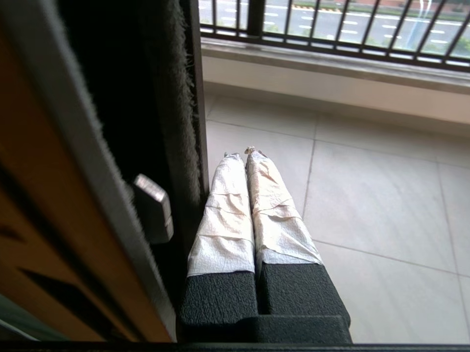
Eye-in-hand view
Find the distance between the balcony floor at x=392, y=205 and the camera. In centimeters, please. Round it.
145 centimeters

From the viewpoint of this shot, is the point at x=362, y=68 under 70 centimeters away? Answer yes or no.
no

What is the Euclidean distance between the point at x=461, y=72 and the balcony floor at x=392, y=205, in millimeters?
762 millimeters

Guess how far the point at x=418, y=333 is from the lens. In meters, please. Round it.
1.11 meters

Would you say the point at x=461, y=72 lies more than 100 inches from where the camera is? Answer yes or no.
no

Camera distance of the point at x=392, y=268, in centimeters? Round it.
126 centimeters

